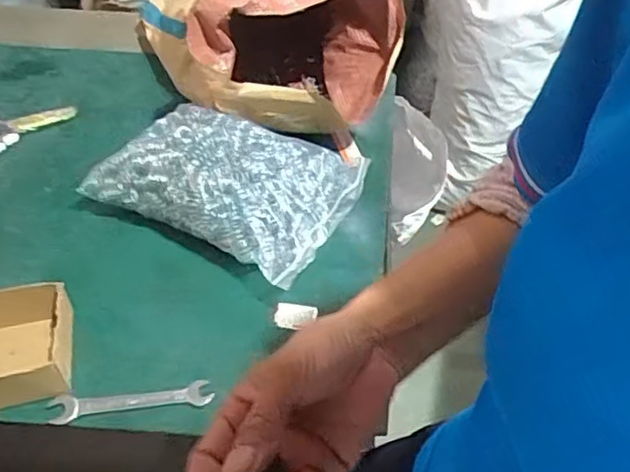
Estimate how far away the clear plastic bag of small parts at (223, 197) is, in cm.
68.8
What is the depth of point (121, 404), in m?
0.54
